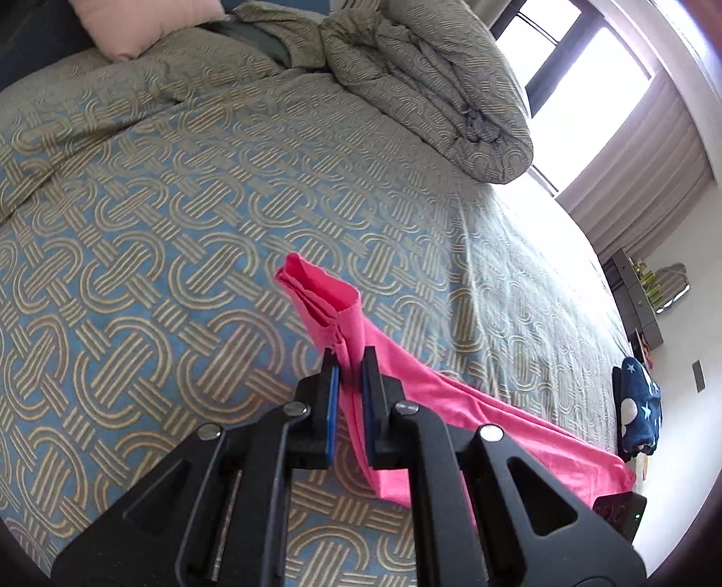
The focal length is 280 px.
Question: distance from camera to the surface at [203, 85]?
(a) 49.0 centimeters
(b) 32.8 centimeters
(c) 73.3 centimeters
(d) 109.7 centimeters
Answer: (b) 32.8 centimeters

Question: Of the surface at [265, 230] and the surface at [435, 219], which is a longer way from the camera?
(a) the surface at [265, 230]
(b) the surface at [435, 219]
Answer: (b) the surface at [435, 219]

Question: How far is the surface at [377, 451] from me, looking through this camera?
(a) 4.5 centimeters
(b) 3.0 centimeters
(c) 6.8 centimeters
(d) 2.0 centimeters
Answer: (c) 6.8 centimeters

Question: How far do you reckon the surface at [189, 271] is from the surface at [377, 451]?
(a) 40.7 centimeters
(b) 20.0 centimeters
Answer: (b) 20.0 centimeters

